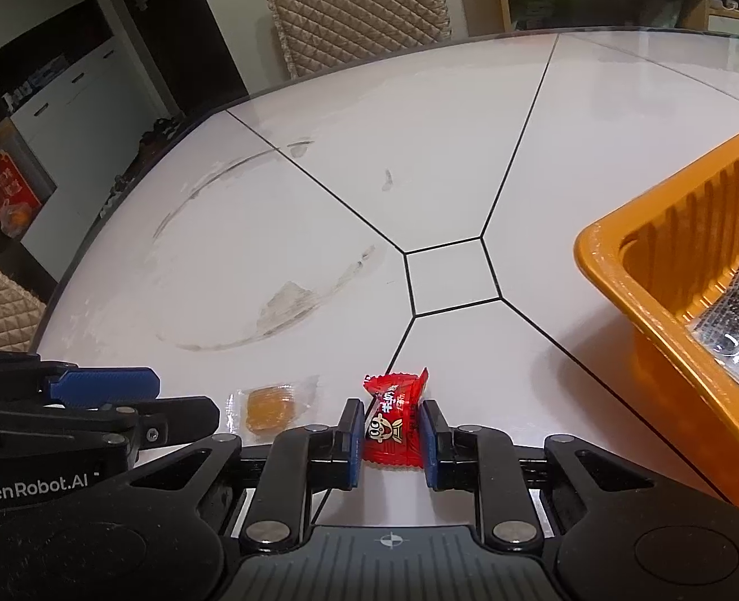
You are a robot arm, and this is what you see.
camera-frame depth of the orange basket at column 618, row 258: 11.9 cm
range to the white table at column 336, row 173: 31.2 cm
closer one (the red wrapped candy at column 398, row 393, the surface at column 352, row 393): The red wrapped candy at column 398, row 393
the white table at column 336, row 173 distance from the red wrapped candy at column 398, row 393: 21.5 cm
